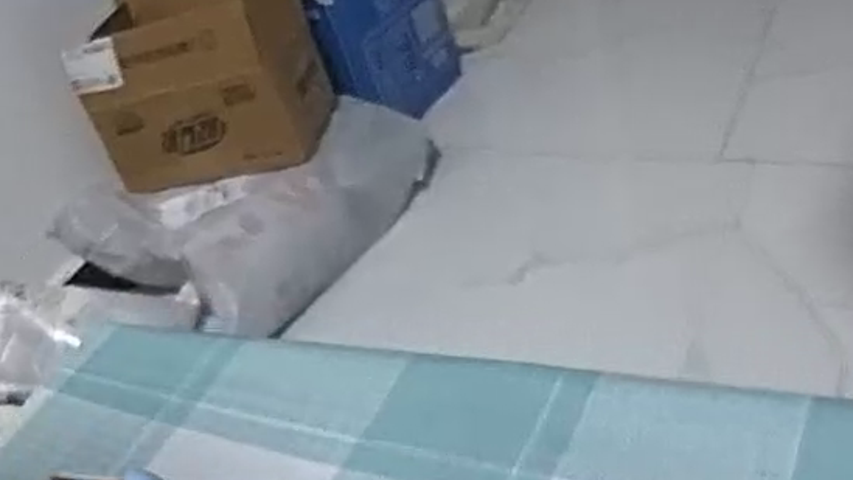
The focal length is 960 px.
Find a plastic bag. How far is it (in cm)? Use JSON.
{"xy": [260, 246], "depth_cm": 106.3}
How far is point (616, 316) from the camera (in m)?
0.937
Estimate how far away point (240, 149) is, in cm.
113.0
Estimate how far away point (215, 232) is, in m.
1.089
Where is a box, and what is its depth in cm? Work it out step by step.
Pixel: (199, 76)
Edges: (91, 116), (314, 44)
Span in the image = √((314 − 91)² + (116 − 44)²) = 234 px
Actual span ≈ 28.7 cm
Depth = focal length × actual span / span in the image = 960 × 28.7 / 234 = 117.7 cm
